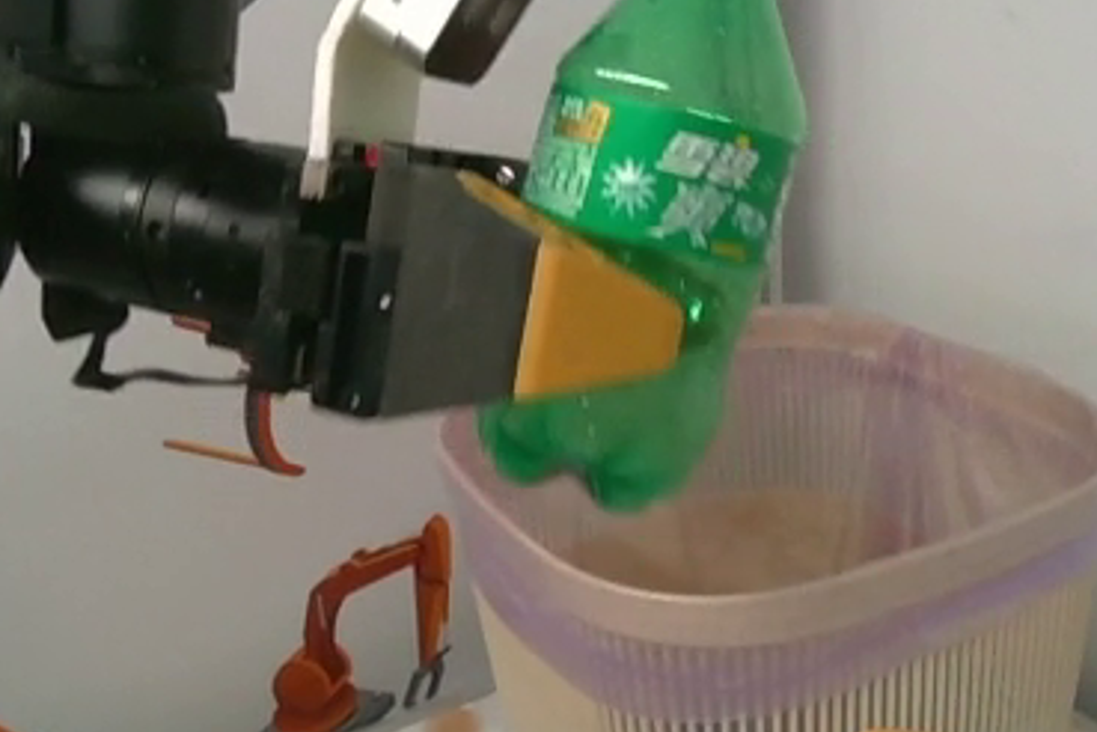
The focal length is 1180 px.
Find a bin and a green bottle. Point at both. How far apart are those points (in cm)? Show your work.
Bin: at (688, 712), depth ≈ 42.4 cm
Green bottle: at (670, 144), depth ≈ 28.7 cm
Gap across the image ≈ 18.4 cm
Depth gap = 42.4 − 28.7 = 13.7 cm
Straight-line distance = √(gap across the image² + depth gap²) = √(18.4² + 13.7²) = 22.9 cm
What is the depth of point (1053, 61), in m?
0.690
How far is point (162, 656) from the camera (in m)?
0.820
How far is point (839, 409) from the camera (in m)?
0.632
